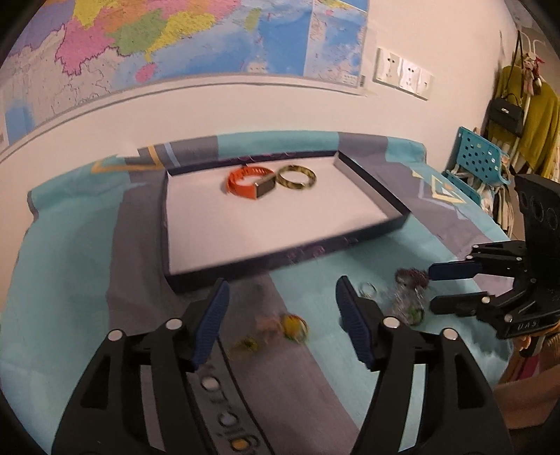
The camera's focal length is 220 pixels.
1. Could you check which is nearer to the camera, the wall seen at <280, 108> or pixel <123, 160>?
pixel <123, 160>
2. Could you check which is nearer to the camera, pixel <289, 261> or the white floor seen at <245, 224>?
pixel <289, 261>
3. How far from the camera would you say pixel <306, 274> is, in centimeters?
roughly 20.7cm
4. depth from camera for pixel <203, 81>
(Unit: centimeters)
roughly 27.4cm
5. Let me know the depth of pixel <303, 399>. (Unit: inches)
roughly 4.7in
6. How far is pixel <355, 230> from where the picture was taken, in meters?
roughly 0.216m
